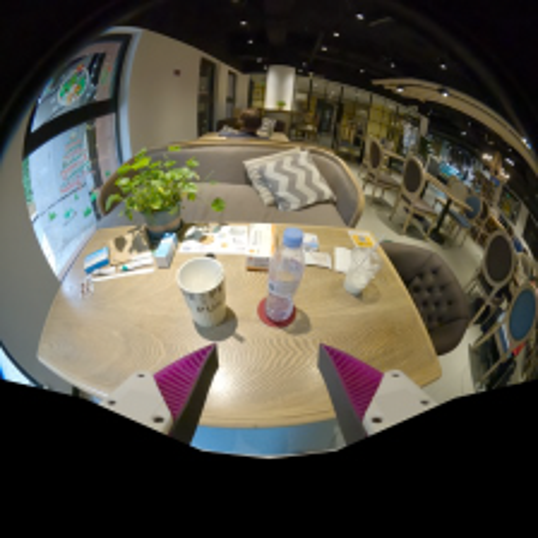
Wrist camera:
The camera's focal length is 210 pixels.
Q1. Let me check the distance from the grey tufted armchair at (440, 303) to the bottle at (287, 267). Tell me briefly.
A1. Roughly 0.860 m.

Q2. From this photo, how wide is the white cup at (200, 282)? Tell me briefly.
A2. roughly 0.073 m

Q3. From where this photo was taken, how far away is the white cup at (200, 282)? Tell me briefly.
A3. Roughly 0.420 m from the viewpoint.

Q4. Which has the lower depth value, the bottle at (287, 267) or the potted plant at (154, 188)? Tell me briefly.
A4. The bottle is closer to the camera.

